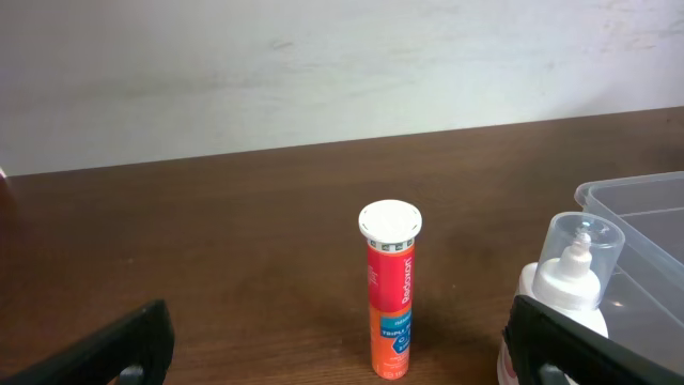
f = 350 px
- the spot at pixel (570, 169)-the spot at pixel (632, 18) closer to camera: spot at pixel (570, 169)
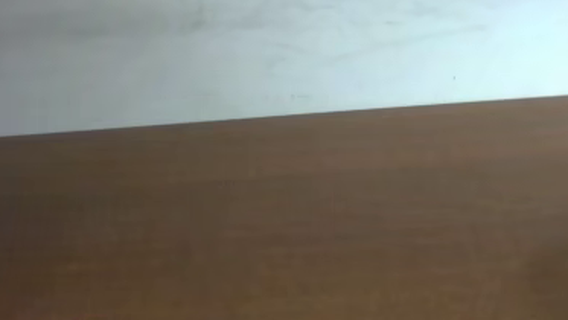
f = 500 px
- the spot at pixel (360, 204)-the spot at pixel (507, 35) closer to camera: spot at pixel (360, 204)
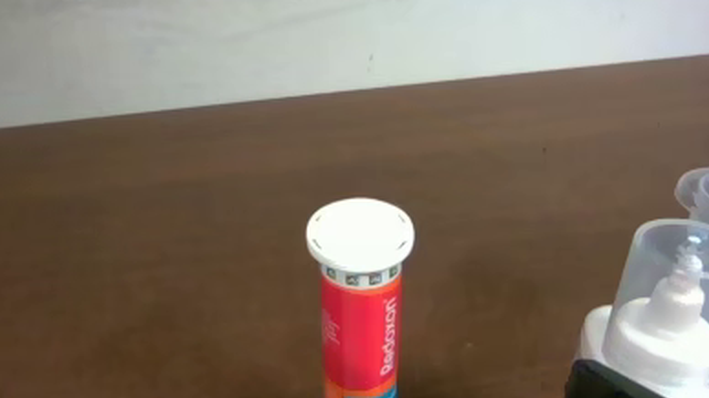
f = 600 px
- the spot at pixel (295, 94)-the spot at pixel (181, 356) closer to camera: spot at pixel (181, 356)
